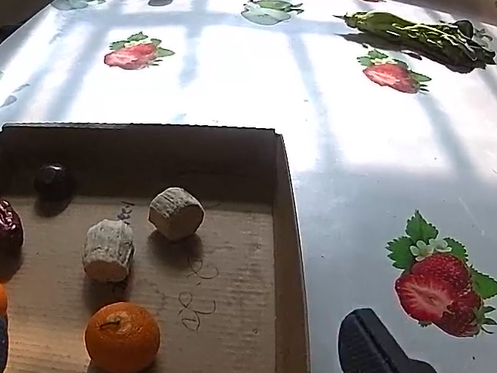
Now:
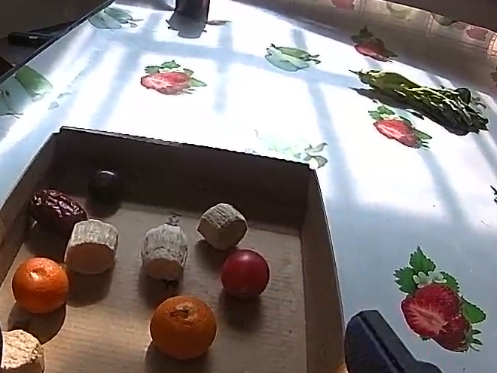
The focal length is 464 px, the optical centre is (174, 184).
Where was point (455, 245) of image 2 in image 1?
[461, 203]
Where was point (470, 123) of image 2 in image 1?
[474, 59]
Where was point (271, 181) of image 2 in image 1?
[235, 153]
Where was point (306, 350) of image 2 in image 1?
[274, 351]
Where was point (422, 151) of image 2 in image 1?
[421, 95]
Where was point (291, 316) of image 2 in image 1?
[257, 312]
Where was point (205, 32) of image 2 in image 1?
out of view
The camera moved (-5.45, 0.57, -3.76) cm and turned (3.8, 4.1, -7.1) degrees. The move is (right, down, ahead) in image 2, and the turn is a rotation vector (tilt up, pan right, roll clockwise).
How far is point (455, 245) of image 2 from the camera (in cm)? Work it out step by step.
In image 1: (461, 203)
Lens distortion: too large to triangulate
Depth by eye ≈ 33.4 cm
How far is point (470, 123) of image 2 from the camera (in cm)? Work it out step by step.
In image 1: (474, 59)
Lens distortion: too large to triangulate
Depth by eye ≈ 49.6 cm
